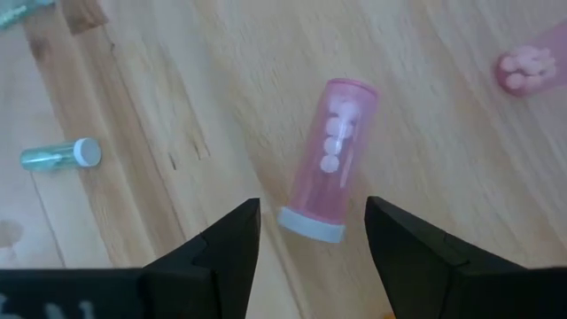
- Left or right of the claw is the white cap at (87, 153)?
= left
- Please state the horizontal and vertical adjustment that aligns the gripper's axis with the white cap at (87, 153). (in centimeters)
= 19.7 left / 3.1 down
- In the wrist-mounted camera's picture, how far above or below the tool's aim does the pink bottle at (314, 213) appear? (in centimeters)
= 1.0 down
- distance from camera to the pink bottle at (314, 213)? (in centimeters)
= 12.6
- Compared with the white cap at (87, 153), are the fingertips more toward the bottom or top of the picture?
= bottom
